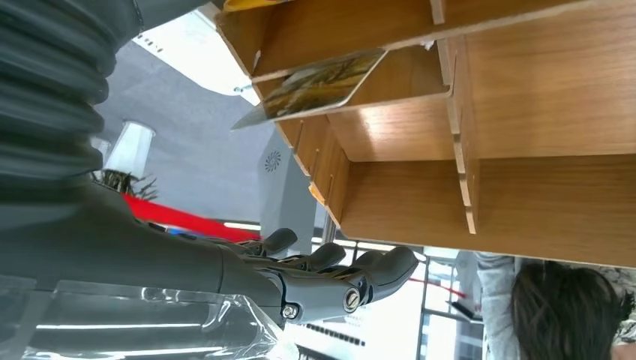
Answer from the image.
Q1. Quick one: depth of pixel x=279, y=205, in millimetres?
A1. about 1172 millimetres

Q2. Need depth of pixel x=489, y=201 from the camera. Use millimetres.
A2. about 191 millimetres

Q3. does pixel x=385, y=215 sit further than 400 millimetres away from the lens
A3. no

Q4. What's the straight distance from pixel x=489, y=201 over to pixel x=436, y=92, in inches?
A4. about 3.7 inches

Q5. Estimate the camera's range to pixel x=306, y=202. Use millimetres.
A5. about 1264 millimetres

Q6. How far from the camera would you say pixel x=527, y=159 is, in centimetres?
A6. about 18.9 centimetres

